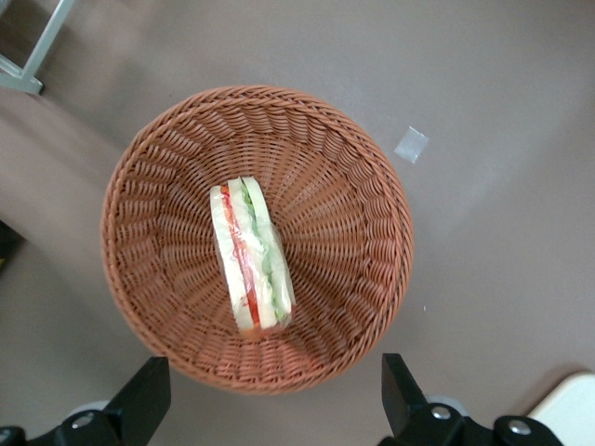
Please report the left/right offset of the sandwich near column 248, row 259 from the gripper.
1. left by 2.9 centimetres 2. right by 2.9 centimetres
1. left by 2.9 centimetres
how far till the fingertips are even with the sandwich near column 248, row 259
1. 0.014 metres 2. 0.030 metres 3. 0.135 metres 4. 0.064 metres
3. 0.135 metres
